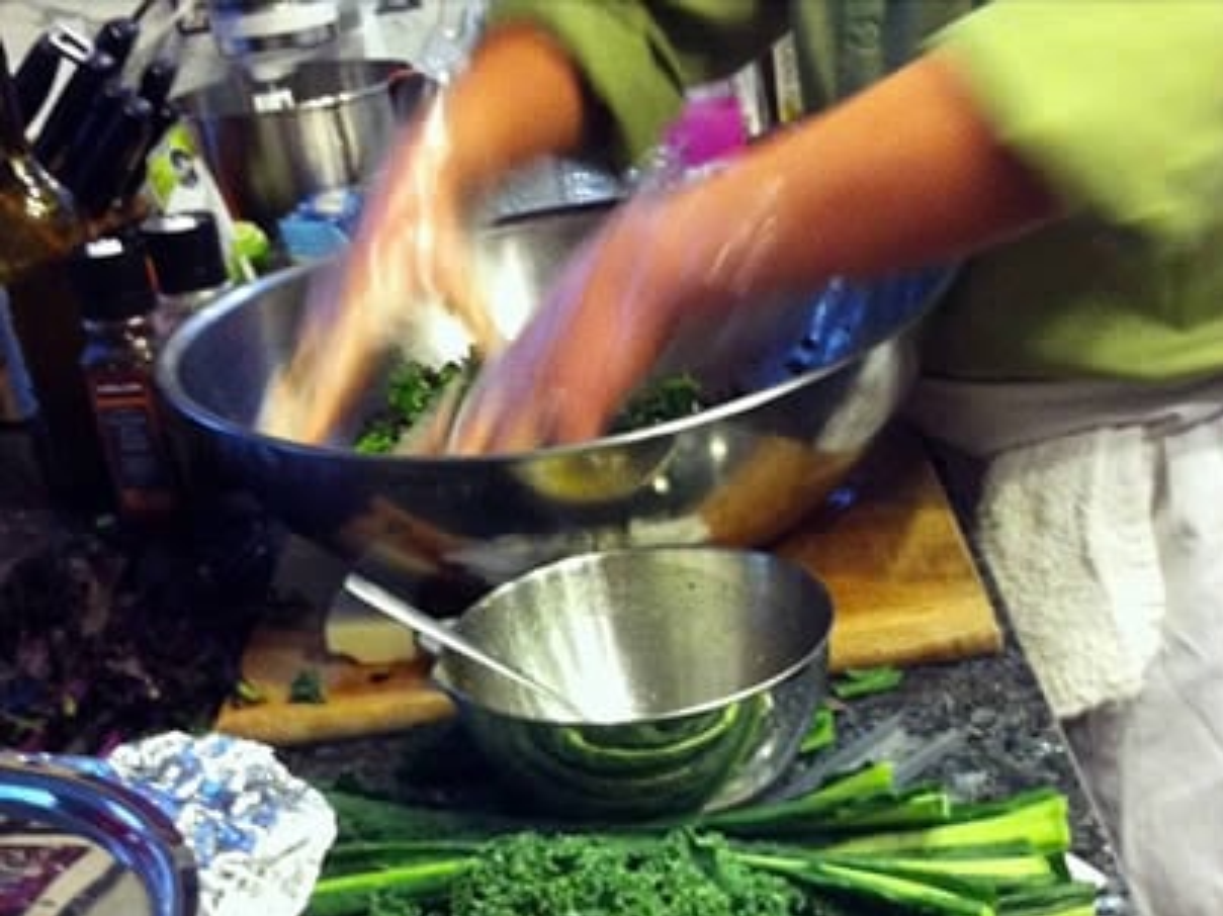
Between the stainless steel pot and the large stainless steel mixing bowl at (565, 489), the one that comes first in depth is the large stainless steel mixing bowl.
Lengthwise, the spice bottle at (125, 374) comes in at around 17 cm.
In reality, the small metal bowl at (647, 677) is 18 cm wide.
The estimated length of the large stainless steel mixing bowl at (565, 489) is 36 cm.
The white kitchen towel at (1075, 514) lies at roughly 153 cm from the camera.
